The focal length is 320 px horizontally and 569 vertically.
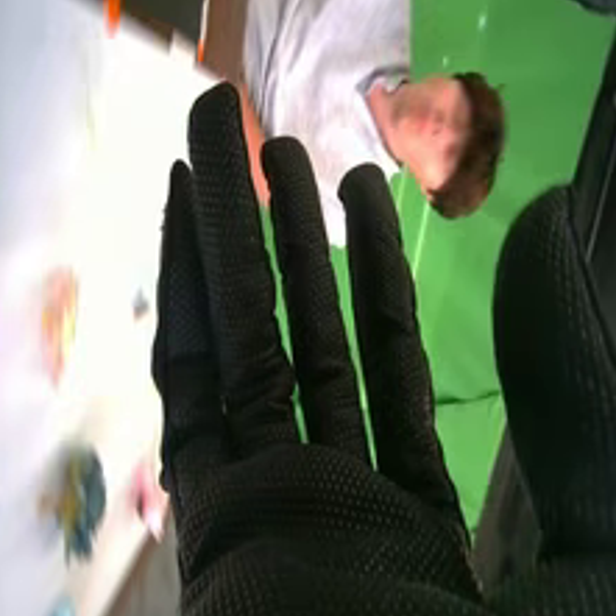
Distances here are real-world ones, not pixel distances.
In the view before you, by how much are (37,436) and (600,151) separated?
12.155 ft

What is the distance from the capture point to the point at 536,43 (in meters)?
1.330

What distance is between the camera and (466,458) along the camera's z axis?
1.641 meters

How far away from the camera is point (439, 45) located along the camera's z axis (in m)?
1.351

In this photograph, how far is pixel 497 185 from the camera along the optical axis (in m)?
1.438

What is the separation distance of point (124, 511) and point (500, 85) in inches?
63.80

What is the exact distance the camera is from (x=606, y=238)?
2709mm

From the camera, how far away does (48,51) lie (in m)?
0.167

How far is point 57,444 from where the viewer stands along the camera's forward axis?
0.213m

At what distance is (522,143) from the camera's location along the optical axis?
139.8 centimetres

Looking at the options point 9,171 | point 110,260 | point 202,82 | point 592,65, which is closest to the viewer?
point 9,171

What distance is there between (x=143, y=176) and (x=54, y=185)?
0.080 metres

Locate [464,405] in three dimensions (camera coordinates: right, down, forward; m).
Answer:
(0.810, 0.285, 1.617)

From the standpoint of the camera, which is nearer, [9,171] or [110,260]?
[9,171]

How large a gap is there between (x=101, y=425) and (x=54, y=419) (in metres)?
0.046

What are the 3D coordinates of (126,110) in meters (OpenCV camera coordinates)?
(-0.133, -0.082, 0.230)

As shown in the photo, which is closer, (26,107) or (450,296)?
(26,107)

